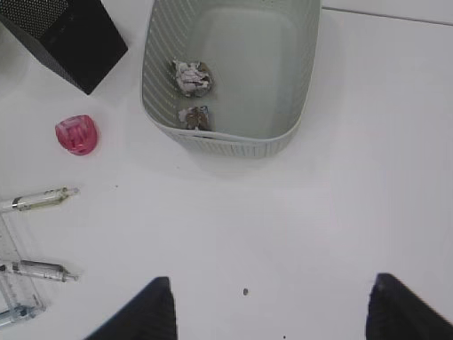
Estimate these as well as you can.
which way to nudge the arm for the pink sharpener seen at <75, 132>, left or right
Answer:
left
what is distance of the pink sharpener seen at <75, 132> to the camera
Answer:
46.3 cm
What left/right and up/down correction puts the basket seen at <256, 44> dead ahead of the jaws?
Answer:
left by 0.7 cm, up by 2.4 cm
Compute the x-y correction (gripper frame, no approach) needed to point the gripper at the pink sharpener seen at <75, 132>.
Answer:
left by 19.8 cm, down by 5.8 cm
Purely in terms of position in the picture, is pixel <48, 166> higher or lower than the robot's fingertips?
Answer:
higher
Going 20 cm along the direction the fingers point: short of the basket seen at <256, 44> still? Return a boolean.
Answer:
true
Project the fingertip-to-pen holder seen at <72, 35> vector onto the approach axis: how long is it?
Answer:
34.7 cm
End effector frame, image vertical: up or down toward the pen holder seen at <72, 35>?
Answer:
up
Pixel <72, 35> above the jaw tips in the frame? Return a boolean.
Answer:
true
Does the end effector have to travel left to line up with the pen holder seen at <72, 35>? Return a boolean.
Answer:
true
